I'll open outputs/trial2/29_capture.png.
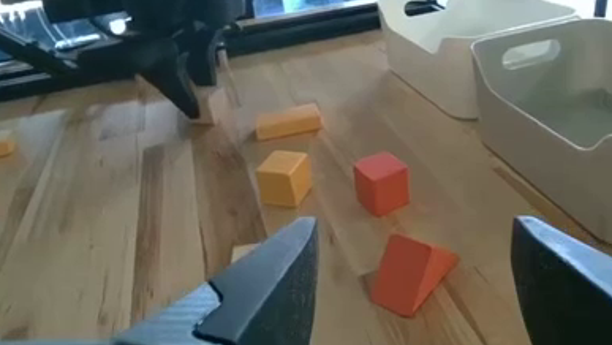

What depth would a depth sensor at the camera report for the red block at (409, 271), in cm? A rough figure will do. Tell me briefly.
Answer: About 29 centimetres from the camera.
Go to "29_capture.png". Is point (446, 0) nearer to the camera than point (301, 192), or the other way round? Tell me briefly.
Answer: Point (301, 192) is nearer the lens.
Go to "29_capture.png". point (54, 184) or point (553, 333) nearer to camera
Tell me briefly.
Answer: Point (553, 333), it seems.
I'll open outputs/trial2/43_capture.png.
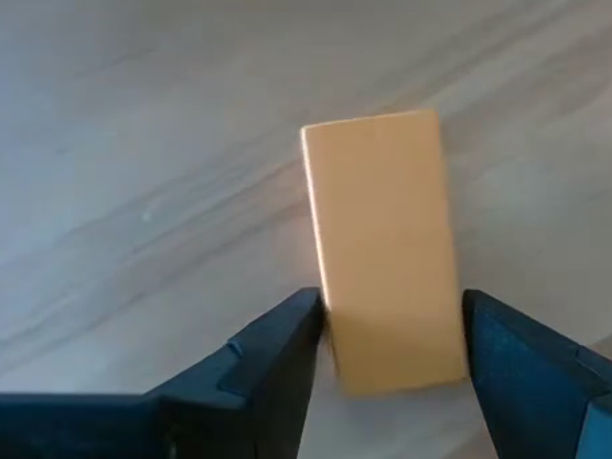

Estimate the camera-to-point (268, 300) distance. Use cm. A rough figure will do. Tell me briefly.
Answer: 11 centimetres from the camera.
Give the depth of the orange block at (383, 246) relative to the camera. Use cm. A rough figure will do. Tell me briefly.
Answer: I'd estimate 9 centimetres.
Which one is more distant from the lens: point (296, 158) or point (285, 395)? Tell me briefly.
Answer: I think point (296, 158).
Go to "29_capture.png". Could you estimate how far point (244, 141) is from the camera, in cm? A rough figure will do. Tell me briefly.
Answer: Roughly 49 centimetres from the viewpoint.
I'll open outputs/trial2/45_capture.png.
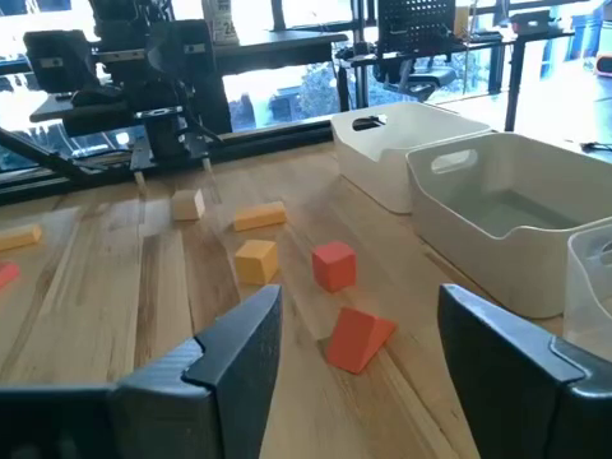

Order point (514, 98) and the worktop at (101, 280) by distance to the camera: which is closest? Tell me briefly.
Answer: The worktop at (101, 280) is closer to the camera.
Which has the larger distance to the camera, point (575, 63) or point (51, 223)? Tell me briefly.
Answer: Point (575, 63), by depth.
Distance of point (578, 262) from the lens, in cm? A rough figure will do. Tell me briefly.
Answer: Looks like 23 centimetres.
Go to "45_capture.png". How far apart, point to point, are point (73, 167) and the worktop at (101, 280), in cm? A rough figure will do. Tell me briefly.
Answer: They're about 31 centimetres apart.
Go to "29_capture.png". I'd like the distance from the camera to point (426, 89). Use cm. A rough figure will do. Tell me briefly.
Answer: Somewhere near 50 centimetres.
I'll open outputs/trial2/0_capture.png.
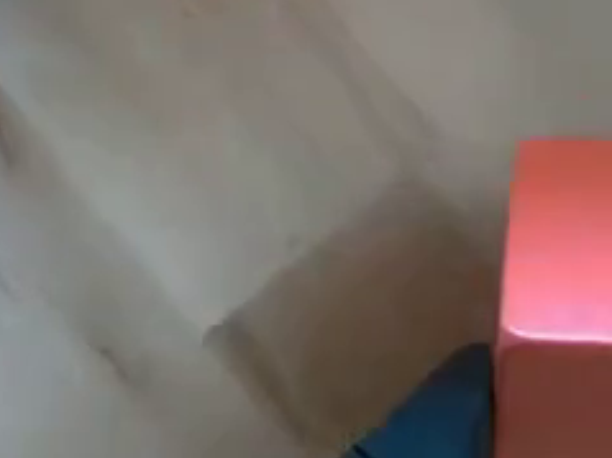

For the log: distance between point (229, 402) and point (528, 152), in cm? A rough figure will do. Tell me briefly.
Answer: Just about 5 centimetres.
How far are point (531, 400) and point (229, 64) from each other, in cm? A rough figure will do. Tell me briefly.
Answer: I'd say 7 centimetres.
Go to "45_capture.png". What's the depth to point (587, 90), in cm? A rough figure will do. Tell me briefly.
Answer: The depth is 409 centimetres.
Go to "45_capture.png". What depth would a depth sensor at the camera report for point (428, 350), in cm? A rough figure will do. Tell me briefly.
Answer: Around 29 centimetres.
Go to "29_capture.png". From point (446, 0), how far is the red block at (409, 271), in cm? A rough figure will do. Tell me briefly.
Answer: I'd say 43 centimetres.
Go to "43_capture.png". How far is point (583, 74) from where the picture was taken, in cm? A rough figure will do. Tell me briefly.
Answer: The camera is 10 centimetres from point (583, 74).
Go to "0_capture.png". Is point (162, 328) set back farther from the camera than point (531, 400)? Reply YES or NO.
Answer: YES
